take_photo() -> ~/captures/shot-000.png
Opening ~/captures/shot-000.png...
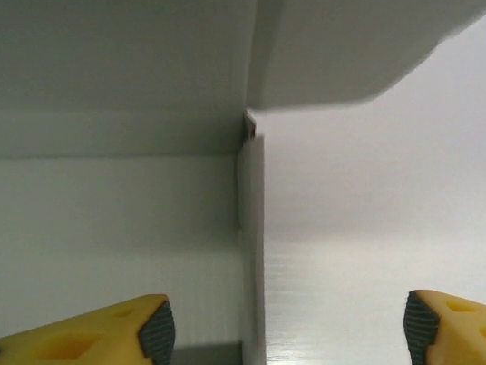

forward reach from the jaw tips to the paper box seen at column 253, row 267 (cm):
5.5
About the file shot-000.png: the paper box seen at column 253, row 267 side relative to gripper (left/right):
left
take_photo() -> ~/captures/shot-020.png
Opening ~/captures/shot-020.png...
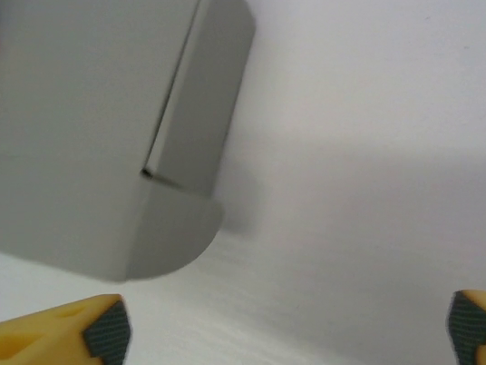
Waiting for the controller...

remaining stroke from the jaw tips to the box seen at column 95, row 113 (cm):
6.3
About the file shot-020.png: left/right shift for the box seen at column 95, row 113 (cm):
7.5 to the left
